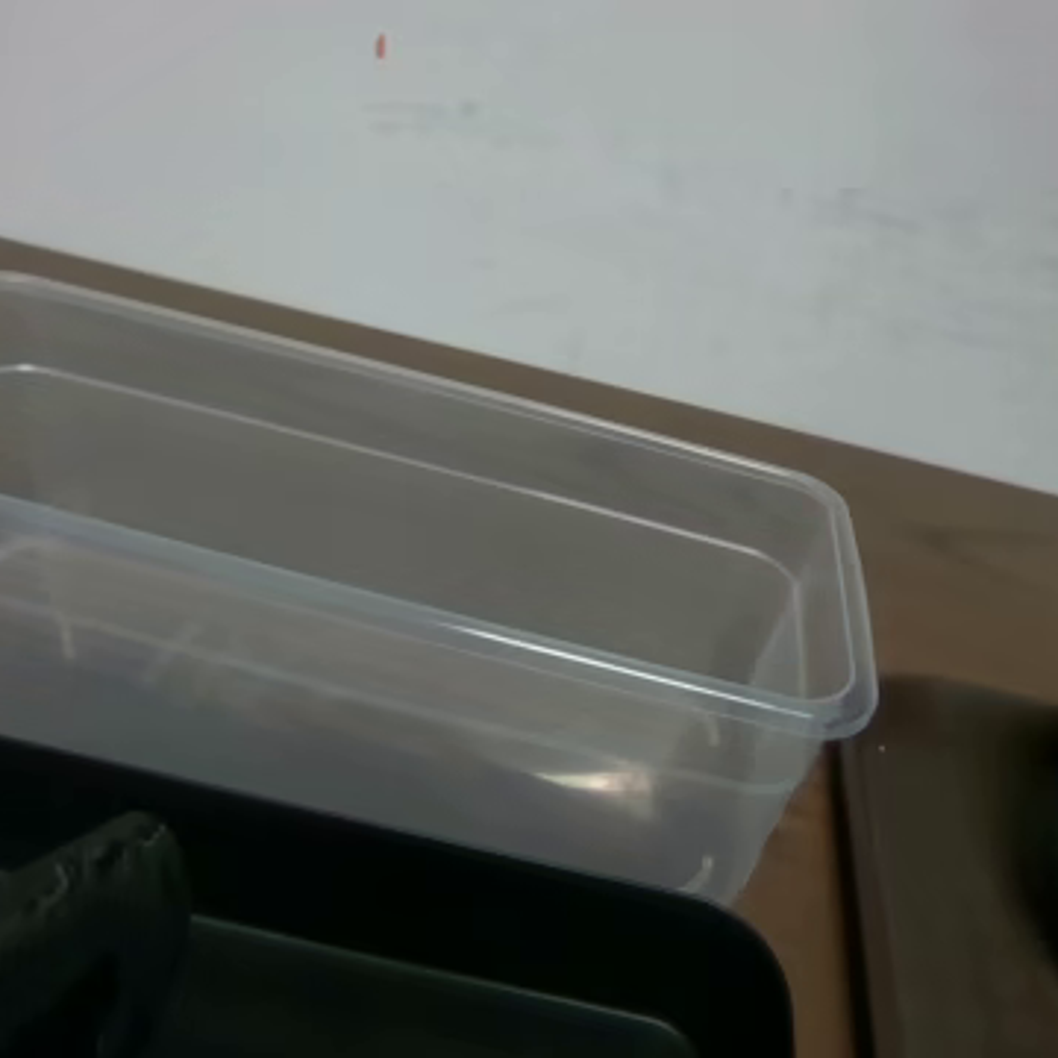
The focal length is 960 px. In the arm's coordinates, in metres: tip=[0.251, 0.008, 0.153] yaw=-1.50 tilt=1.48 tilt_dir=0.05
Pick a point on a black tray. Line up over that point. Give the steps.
Black tray: pixel (412, 886)
Spot straight below the gripper: below the image
Offset right in the image ≈ -0.022 m
Offset up in the image ≈ 0.098 m
Image right, in the arm's axes = (cos(yaw), sin(yaw)) = (cos(-1.50), sin(-1.50)) = (0.071, -0.997)
Image up, in the arm's axes = (-sin(yaw), cos(yaw)) = (0.997, 0.071)
Move = offset right × image right + offset up × image up = -0.022 × (0.071, -0.997) + 0.098 × (0.997, 0.071) = (0.096, 0.029) m
Goal = tip + move = (0.251, 0.008) + (0.096, 0.029) = (0.347, 0.037) m
Length of the move = √(0.096² + 0.029²) = 0.100 m
Lined up before moving (within 0.02 m)? 0.100 ≥ 0.02, so no
